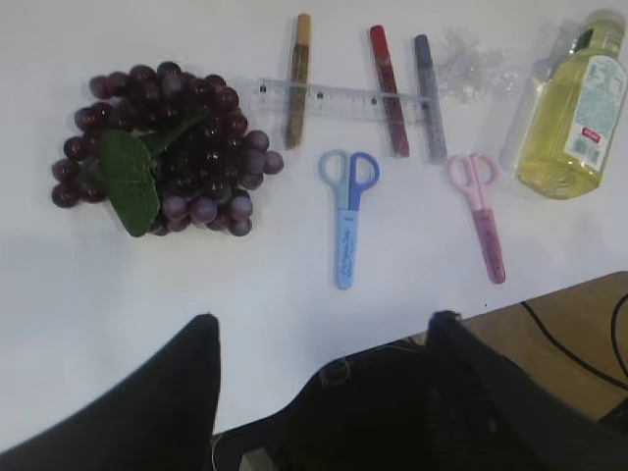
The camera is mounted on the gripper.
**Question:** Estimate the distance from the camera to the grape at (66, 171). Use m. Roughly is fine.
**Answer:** approximately 0.35 m

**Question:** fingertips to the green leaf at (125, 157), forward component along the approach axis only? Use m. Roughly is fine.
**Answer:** approximately 0.21 m

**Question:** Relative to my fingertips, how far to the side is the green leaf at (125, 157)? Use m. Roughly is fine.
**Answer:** 0.13 m to the left

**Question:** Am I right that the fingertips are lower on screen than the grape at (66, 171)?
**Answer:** yes

